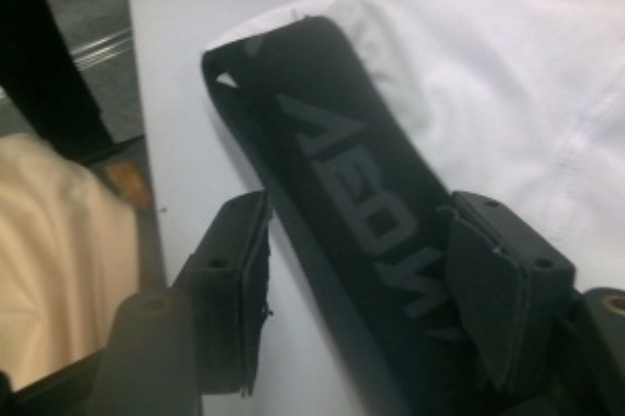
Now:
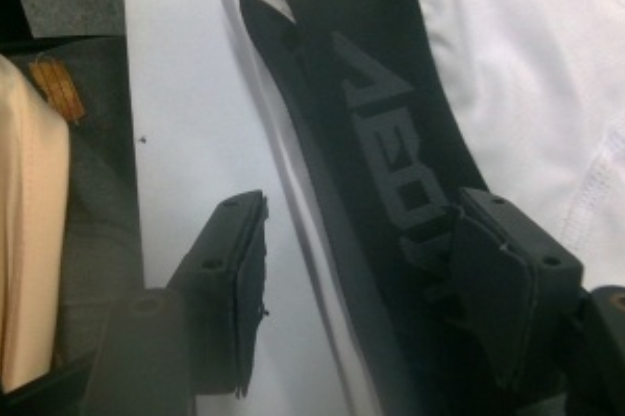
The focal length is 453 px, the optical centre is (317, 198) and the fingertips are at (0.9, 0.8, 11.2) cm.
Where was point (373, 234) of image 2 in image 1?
[349, 263]
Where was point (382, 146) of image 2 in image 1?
[345, 184]
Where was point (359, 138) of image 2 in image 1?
[321, 181]
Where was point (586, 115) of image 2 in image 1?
[542, 107]
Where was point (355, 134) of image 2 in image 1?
[317, 178]
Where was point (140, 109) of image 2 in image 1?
[160, 185]
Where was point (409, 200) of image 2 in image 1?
[378, 227]
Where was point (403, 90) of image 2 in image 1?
[355, 129]
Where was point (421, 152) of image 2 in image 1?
[384, 181]
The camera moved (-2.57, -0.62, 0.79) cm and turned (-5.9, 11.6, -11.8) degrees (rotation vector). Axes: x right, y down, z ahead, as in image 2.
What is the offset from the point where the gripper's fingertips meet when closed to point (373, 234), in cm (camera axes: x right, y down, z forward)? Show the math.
Match in image 1: (349, 263)
Lens distortion: small
Corrected for the turn = (349, 263) rotated by (5.9, -11.6, 11.8) degrees = (248, 212)
Disparity in x = 248 − 373 = -125 px
Pixels from centre = 248 − 317 = -69 px
Depth = (focal length × move right − pixels from centre × move ahead) / disparity = (453 × (-2.57) − (-69) × 0.79) / (-125) = (-1164.21 − (-54.51)) / (-125) = -1109.7 / (-125) = 8.9 cm
Right of the camera = (x − centre x) × depth / focal length = (373 − 317) × 8.9 / 453 = 1.1 cm
Down from the camera = (y − centre y) × depth / focal length = (234 − 198) × 8.9 / 453 = 0.7 cm
Offset = (right, down, depth) − fingertips = (1.1, 0.7, 8.9) − (0.9, 0.8, 11.2) = (0.2, -0.1, -2.3) cm
Would closing now pinch that exact spot? yes
